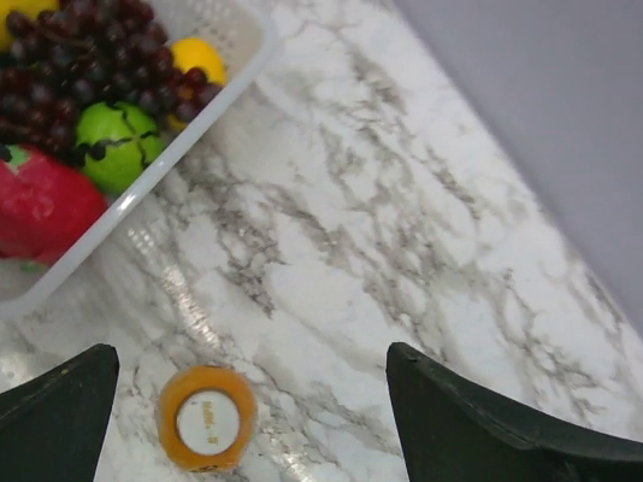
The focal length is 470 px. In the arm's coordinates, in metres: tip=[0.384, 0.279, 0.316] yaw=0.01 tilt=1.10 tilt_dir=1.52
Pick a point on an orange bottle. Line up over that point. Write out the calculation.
Orange bottle: at (206, 412)
Spot straight below the gripper: (225, 386)
Offset right in the image ~ -0.014 m
Offset up in the image ~ -0.019 m
Image right, in the arm's axes = (cos(yaw), sin(yaw)) = (cos(0.01), sin(0.01)) = (1.000, 0.010)
Image up, in the arm's axes = (-sin(yaw), cos(yaw)) = (-0.010, 1.000)
Move = offset right * image right + offset up * image up = -0.014 * (1.000, 0.010) + (-0.019) * (-0.010, 1.000) = (-0.014, -0.019) m
New position = tip + move = (0.384, 0.279) + (-0.014, -0.019) = (0.370, 0.260) m
Distance to move = sqrt((-0.014)**2 + (-0.019)**2) = 0.024 m
Lined up before moving (within 0.02 m)? 0.024 >= 0.02, so no
